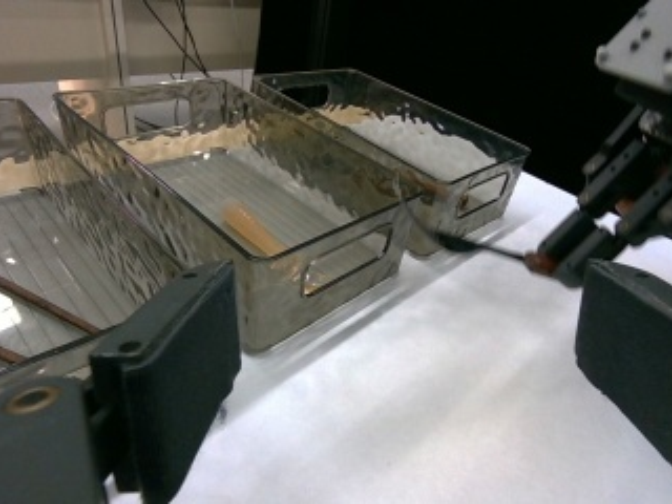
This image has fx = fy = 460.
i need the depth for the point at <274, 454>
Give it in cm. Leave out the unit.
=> 23.5
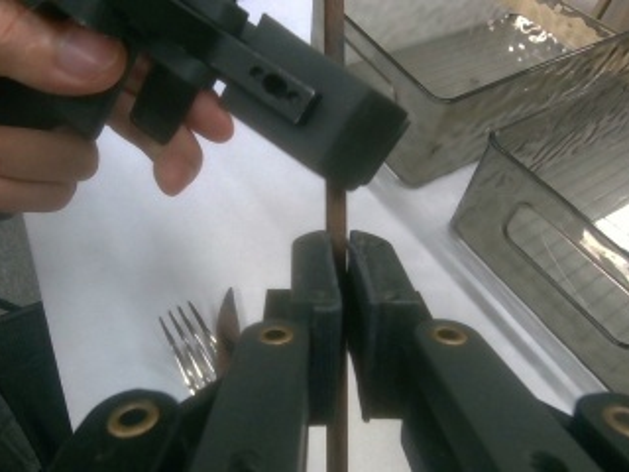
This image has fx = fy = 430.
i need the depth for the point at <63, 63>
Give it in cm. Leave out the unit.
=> 10.3
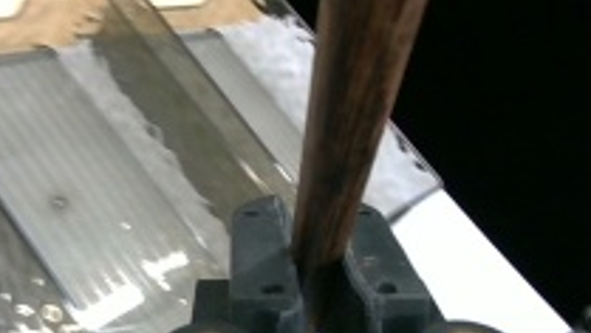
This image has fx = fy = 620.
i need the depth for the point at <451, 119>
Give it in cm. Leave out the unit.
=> 125.6
